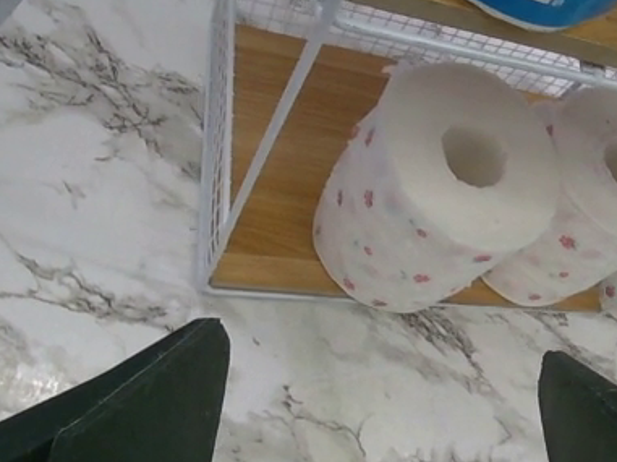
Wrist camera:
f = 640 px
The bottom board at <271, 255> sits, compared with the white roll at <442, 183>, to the left in the photo.
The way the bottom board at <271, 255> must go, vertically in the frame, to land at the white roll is up.
